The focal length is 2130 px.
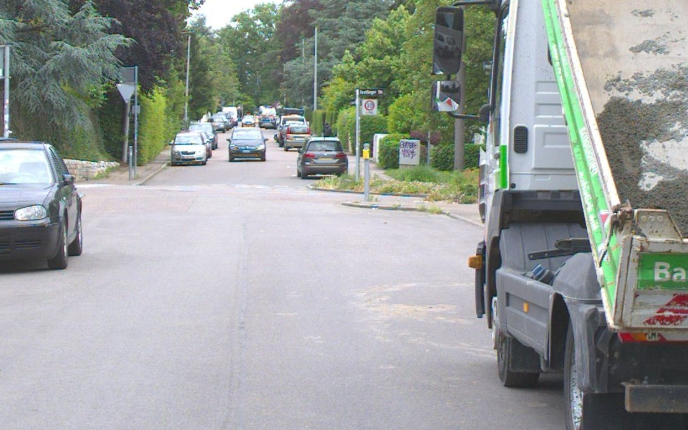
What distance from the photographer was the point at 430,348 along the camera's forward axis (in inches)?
590

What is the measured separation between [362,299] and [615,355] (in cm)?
1026

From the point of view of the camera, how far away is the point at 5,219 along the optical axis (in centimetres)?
2261

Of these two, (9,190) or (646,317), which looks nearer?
(646,317)

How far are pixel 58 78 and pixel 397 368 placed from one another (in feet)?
198

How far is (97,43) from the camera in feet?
247

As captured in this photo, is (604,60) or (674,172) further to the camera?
(604,60)

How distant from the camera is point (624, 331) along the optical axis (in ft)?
26.4

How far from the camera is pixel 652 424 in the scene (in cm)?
829

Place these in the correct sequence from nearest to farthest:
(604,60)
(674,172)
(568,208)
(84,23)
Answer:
1. (674,172)
2. (604,60)
3. (568,208)
4. (84,23)

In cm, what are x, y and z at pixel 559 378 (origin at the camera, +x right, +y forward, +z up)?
(111, 1108, -84)

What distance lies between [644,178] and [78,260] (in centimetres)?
1472

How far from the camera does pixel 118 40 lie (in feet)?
241

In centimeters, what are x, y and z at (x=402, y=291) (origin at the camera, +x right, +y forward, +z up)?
(55, 2022, -72)

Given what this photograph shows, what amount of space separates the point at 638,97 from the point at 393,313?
8.43 m

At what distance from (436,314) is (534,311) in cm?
634

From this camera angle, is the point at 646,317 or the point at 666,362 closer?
the point at 646,317

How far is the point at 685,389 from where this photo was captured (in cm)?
850

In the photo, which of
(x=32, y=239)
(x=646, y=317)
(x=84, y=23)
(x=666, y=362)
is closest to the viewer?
(x=646, y=317)

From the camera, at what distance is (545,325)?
36.0 feet

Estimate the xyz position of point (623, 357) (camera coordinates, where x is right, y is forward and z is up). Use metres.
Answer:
(1.13, 8.73, -0.57)

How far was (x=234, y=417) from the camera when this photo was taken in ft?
37.0

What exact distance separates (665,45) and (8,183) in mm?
14724
